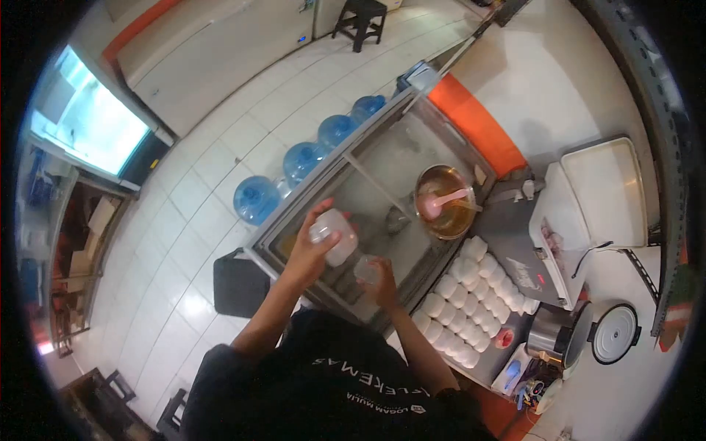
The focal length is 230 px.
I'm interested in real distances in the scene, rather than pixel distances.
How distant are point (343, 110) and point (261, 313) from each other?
1669 millimetres

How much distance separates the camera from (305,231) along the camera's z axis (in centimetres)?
37.1

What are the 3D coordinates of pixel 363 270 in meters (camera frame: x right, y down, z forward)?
(0.009, 0.144, 0.658)

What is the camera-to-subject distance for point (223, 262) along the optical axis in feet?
2.99

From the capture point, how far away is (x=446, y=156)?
96.3 cm

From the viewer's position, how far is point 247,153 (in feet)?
4.69

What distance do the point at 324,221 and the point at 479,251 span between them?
0.63 meters

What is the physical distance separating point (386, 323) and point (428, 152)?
754 millimetres

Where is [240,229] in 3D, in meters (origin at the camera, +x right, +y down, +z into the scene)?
(-0.779, 0.053, 1.324)

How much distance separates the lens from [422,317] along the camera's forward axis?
2.351ft

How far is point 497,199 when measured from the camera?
0.74m

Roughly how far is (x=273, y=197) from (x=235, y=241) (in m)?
0.40

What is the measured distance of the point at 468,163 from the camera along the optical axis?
87.7 cm

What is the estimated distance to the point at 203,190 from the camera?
133.2 centimetres

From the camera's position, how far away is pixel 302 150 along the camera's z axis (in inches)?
42.47

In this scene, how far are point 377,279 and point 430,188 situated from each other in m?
0.39

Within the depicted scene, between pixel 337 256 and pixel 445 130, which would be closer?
pixel 337 256

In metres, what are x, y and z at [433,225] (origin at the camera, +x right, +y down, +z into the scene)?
(0.263, 0.015, 0.783)

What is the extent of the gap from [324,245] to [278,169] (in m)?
1.30
